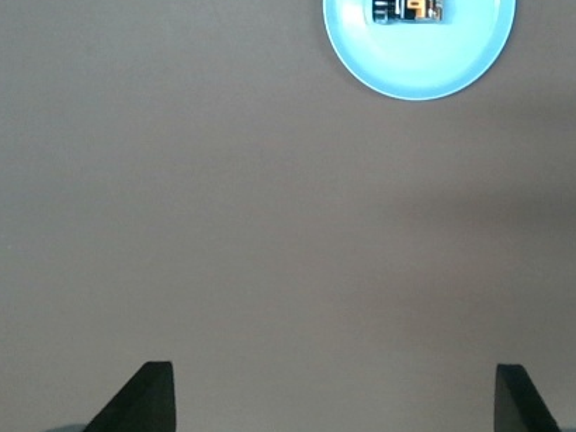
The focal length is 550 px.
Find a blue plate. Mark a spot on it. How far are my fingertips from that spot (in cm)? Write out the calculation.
Where the fingertips would meet: pixel (335, 393), depth ≈ 16.4 cm
Blue plate: pixel (372, 48), depth ≈ 55.2 cm
Ahead = object depth − fingertip depth = 55.2 − 16.4 = 38.8 cm
Right of the fingertips ≈ 1.4 cm
Down from the fingertips ≈ -20.3 cm
Distance = √(ahead² + right² + down²) = √(38.8² + 1.4² + (-20.3)²) = 43.8 cm
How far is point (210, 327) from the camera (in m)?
0.65
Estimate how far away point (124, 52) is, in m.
0.58
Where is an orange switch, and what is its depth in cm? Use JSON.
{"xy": [410, 3], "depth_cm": 51.0}
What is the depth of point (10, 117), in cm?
60.2
